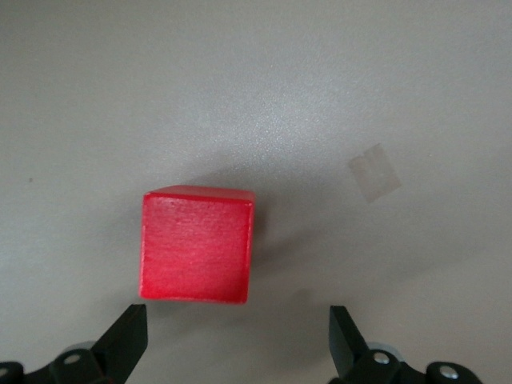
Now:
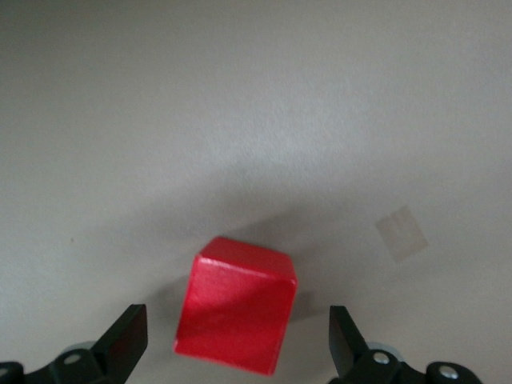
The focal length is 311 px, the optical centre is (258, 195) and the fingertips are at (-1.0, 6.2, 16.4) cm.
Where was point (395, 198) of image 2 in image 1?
[368, 137]
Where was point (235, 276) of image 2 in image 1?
[188, 209]
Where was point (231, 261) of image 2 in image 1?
[183, 196]
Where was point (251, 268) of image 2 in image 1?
[205, 199]
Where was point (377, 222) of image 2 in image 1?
[349, 160]
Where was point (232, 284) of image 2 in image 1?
[187, 217]
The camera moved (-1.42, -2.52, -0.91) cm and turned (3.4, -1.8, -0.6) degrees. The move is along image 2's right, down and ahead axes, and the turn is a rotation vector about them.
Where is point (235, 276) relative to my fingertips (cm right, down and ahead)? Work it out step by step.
Same point in image 1: (188, 209)
Lens distortion: small
Corrected for the turn = (188, 209) rotated by (-3.4, 1.8, 0.6) degrees = (198, 227)
Shift in y = 227 − 276 = -49 px
Pixels from centre = 227 − 195 = 32 px
Depth = (focal length × move down − pixels from centre × move ahead) / shift = (311 × (-2.52) − 32 × (-0.91)) / (-49) = (-783.72 − (-29.12)) / (-49) = -754.6 / (-49) = 15.4 cm
Right of the camera = (x − centre x) × depth / focal length = (235 − 258) × 15.4 / 311 = -1.1 cm
Down from the camera = (y − centre y) × depth / focal length = (276 − 195) × 15.4 / 311 = 4.0 cm
From the fingertips = (right, down, depth) − fingertips = (-1.1, 4.0, 15.4) − (-1.0, 6.2, 16.4) = (-0.1, -2.2, -1.0) cm
If I closed now, would that point be between the fingertips? no
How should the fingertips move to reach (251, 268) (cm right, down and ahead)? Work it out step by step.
Same point in image 1: (205, 199)
Lens distortion: small
Corrected for the turn = (205, 199) rotated by (-3.4, 1.8, 0.6) degrees = (215, 217)
Shift in y = 217 − 268 = -51 px
Pixels from centre = 217 − 195 = 22 px
Depth = (focal length × move down − pixels from centre × move ahead) / shift = (311 × (-2.52) − 22 × (-0.91)) / (-51) = (-783.72 − (-20.02)) / (-51) = -763.7 / (-51) = 15.0 cm
Right of the camera = (x − centre x) × depth / focal length = (251 − 258) × 15.0 / 311 = -0.3 cm
Down from the camera = (y − centre y) × depth / focal length = (268 − 195) × 15.0 / 311 = 3.5 cm
From the fingertips = (right, down, depth) − fingertips = (-0.3, 3.5, 15.0) − (-1.0, 6.2, 16.4) = (0.7, -2.7, -1.4) cm
If I closed now, would that point be between the fingertips? no
